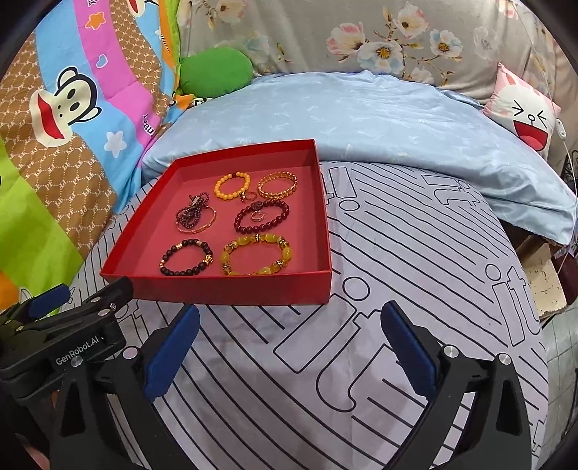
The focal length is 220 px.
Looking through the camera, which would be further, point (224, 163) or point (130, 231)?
point (224, 163)

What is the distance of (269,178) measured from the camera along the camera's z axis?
1.073ft

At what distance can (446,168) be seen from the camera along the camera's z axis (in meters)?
0.303

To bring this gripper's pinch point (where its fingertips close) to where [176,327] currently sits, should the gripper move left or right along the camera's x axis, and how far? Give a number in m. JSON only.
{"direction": "left", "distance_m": 0.049}

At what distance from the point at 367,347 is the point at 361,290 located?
5.4 cm

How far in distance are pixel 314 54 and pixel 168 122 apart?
0.728 m

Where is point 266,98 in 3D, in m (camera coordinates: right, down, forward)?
(-0.071, -0.444, 0.583)

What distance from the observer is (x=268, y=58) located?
787 millimetres

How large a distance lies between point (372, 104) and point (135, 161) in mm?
603

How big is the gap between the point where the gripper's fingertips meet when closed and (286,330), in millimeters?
61

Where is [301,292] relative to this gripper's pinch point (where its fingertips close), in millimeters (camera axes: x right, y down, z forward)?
(8, 2, 43)

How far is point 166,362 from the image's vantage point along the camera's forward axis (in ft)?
0.221

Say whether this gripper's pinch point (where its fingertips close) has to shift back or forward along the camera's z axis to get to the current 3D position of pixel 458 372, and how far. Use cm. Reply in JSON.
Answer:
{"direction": "back", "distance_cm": 8.2}

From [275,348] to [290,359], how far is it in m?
0.016

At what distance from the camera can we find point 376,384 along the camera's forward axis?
0.138m

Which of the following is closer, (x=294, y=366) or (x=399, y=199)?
(x=294, y=366)

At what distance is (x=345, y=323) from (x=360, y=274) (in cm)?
5.2

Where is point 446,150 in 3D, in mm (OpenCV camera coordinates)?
(292, -174, 315)

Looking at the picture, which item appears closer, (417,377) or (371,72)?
(417,377)

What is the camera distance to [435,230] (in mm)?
230

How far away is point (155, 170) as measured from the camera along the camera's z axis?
41.2 cm

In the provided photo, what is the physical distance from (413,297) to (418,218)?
0.115 m

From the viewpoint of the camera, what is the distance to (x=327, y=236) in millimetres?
174

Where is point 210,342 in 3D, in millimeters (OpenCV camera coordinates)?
(-69, 86, 174)

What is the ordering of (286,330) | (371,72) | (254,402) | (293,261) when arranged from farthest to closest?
1. (371,72)
2. (293,261)
3. (286,330)
4. (254,402)

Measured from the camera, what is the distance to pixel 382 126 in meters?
0.375

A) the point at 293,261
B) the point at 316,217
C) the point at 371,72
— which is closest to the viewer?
the point at 293,261
